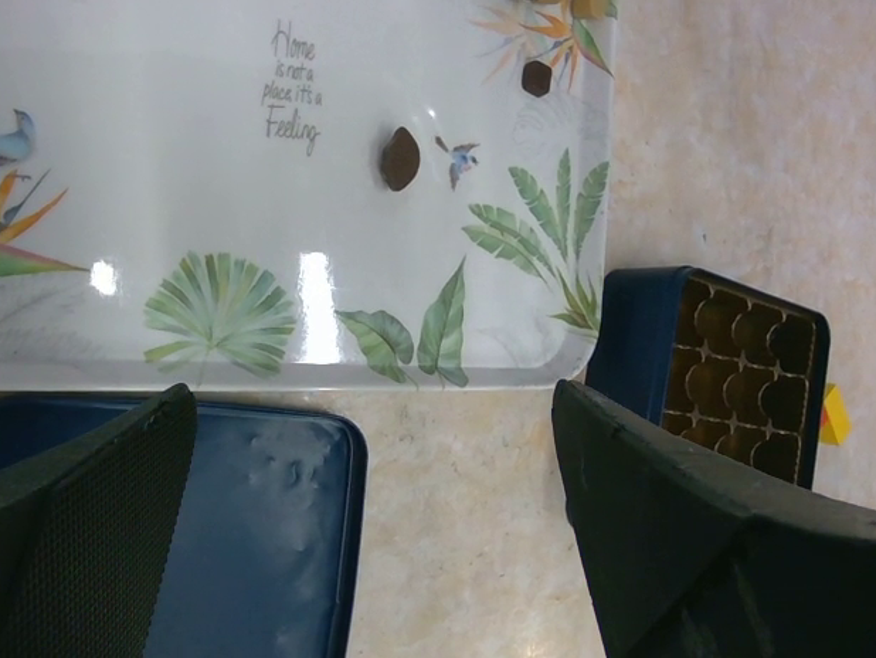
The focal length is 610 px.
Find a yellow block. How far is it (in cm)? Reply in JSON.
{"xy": [834, 424], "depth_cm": 52.8}
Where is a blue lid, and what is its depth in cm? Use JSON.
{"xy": [257, 587], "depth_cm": 30.8}
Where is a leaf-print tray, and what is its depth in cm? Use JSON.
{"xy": [82, 207], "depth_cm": 26.2}
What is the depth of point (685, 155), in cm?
46.2
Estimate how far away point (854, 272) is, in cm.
58.6
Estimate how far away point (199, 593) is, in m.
0.294
